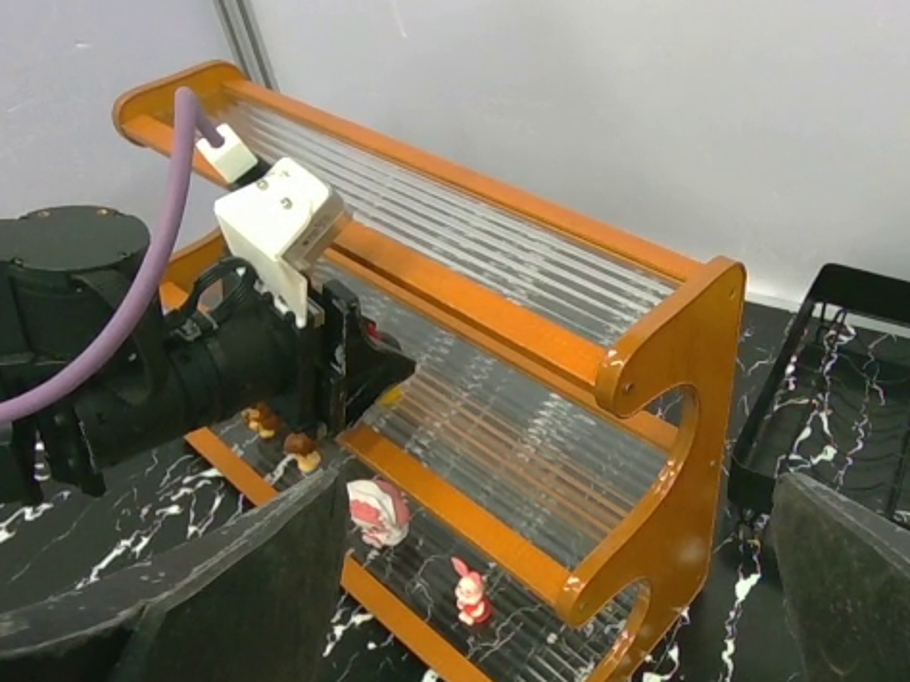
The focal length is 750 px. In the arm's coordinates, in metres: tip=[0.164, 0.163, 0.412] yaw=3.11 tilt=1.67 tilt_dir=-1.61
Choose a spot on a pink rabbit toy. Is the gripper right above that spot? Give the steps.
Pink rabbit toy: at (465, 590)
Spot straight below the gripper: below the image
Gap right in the image ≈ -0.103 m
Gap up in the image ≈ 0.189 m
Image right, in the arm's axes = (cos(yaw), sin(yaw)) = (cos(3.11), sin(3.11)) = (-1.000, 0.032)
Image up, in the arm's axes = (-sin(yaw), cos(yaw)) = (-0.032, -1.000)
Move = gap right × image right + gap up × image up = -0.103 × (-1.000, 0.032) + 0.189 × (-0.032, -1.000) = (0.097, -0.192) m
New position = tip + move = (0.164, 0.163) + (0.097, -0.192) = (0.261, -0.029) m
Distance to move = √(0.097² + (-0.192)²) = 0.215 m
Lined up (within 0.02 m)? 0.215 ≥ 0.02, so no
